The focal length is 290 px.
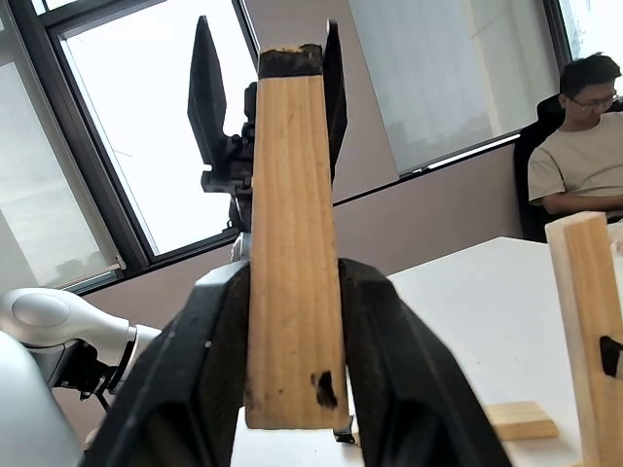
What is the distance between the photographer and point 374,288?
0.076m

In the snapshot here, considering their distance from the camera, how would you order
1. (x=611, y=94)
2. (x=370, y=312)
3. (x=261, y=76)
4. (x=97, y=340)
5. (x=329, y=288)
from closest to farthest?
(x=370, y=312) < (x=329, y=288) < (x=261, y=76) < (x=97, y=340) < (x=611, y=94)

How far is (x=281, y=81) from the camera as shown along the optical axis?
0.122 meters

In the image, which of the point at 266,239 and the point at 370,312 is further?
the point at 266,239

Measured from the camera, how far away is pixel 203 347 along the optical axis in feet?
0.206

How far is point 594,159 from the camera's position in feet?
3.581

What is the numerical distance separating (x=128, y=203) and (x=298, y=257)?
1708 mm

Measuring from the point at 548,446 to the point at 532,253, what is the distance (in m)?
0.516

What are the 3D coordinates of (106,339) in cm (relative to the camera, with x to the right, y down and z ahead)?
(-22.1, 10.0, 33.3)

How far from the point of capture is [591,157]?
109.7 cm

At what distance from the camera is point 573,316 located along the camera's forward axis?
0.745ft

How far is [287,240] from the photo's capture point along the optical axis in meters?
0.096

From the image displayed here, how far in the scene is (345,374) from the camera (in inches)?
3.17

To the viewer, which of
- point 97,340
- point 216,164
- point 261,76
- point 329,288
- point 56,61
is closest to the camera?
point 329,288

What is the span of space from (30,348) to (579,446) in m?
0.550

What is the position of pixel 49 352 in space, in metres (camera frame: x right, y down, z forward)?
(-0.267, 0.107, 0.308)

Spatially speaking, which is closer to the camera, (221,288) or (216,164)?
(221,288)

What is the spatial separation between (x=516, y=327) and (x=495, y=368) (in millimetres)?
102

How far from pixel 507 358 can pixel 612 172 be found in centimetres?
114.2

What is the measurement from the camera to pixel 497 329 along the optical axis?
480 mm

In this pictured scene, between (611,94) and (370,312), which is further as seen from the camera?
(611,94)

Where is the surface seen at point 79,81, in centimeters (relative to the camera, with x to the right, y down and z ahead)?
(-108.6, -82.0, 142.0)

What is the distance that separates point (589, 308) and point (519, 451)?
17.3 centimetres
